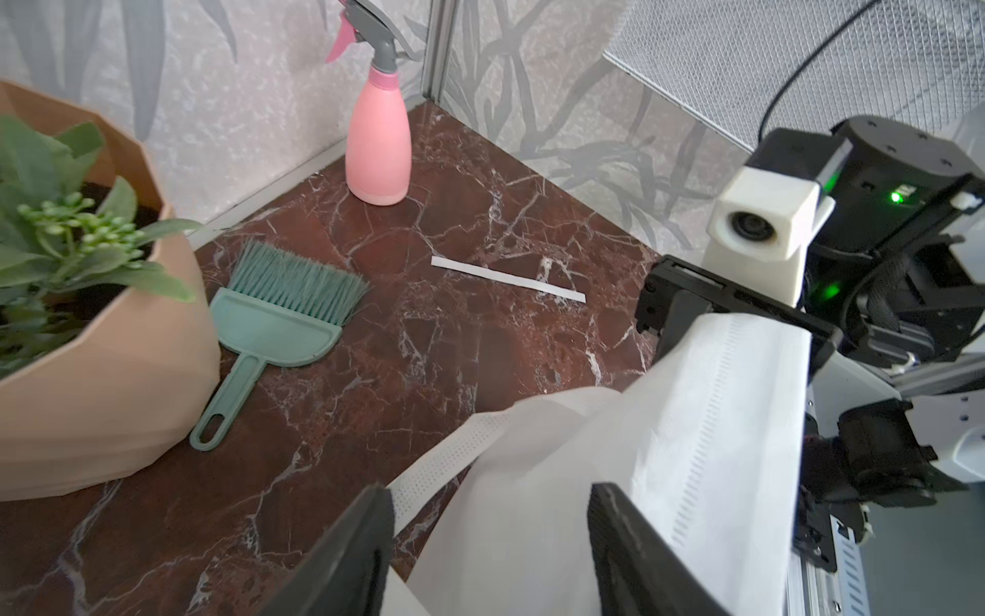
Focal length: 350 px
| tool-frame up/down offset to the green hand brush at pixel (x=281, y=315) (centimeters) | 7.7 down |
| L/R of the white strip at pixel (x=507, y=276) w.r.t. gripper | right |
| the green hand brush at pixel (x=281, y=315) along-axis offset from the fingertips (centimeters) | 24.6 |
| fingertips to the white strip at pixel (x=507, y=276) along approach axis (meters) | 0.385 |
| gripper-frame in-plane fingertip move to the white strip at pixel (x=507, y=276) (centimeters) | 2.3 right, then 9.5 down |
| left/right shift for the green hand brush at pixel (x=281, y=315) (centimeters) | 21.2 left |
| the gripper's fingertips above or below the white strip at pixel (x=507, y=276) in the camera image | below |
